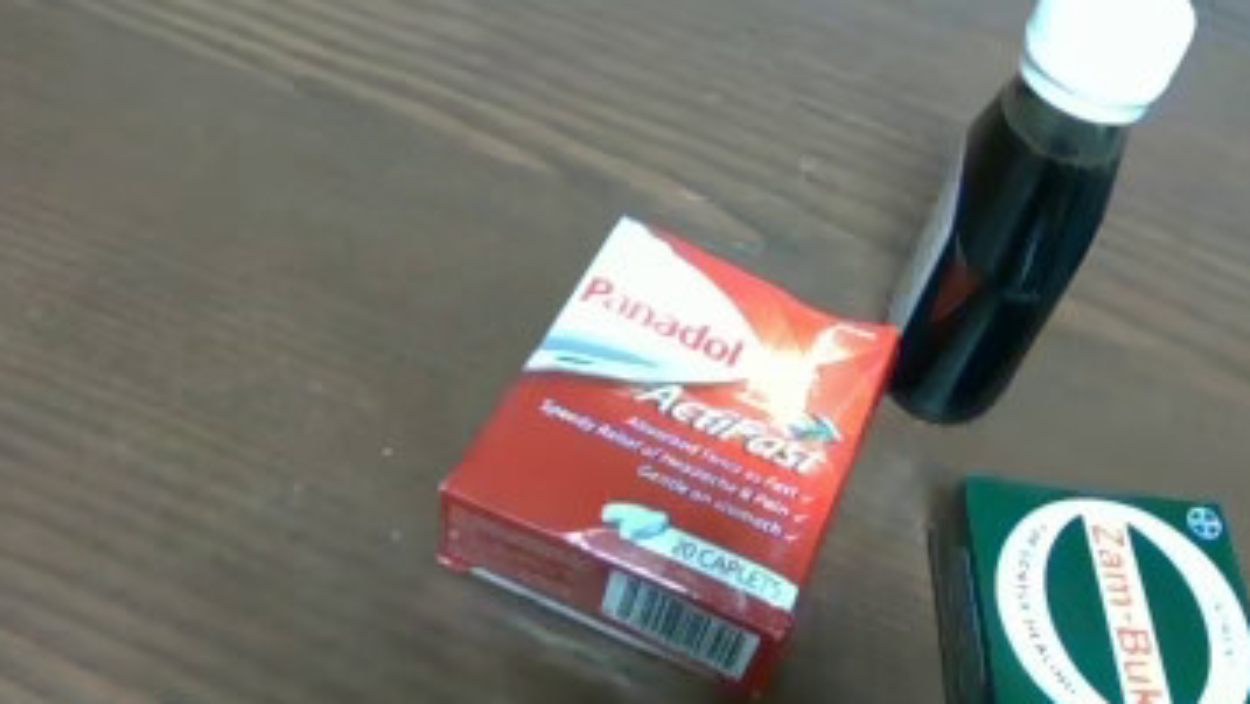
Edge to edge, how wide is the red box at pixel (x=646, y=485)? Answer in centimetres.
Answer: 7 centimetres
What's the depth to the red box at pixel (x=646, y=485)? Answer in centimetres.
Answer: 22 centimetres
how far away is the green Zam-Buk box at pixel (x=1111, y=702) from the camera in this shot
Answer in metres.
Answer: 0.22 metres
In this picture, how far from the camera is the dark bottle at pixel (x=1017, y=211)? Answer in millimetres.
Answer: 241 millimetres
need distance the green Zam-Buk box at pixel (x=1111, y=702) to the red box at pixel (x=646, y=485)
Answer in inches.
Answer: 4 inches
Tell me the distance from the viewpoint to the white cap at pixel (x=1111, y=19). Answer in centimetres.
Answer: 22 centimetres
